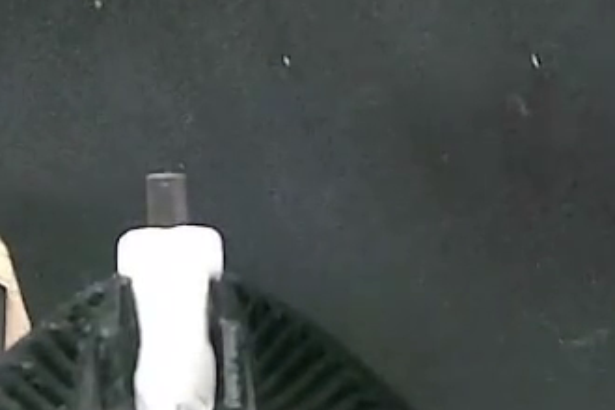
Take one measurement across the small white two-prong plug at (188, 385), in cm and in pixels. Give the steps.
Real size ~ 1.3 cm
Opposite edges: (135, 385), (217, 385)
Size in pixels = 217 - 135 = 82 px
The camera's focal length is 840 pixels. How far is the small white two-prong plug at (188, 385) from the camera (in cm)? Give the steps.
Depth = focal length * real size / size in pixels = 840 * 1.3 / 82 = 13.3 cm
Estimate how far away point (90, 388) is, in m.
0.109
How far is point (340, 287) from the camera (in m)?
0.224
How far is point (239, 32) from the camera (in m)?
0.194
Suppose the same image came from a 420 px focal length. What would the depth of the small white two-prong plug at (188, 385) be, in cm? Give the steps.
Depth = focal length * real size / size in pixels = 420 * 1.3 / 82 = 6.7 cm
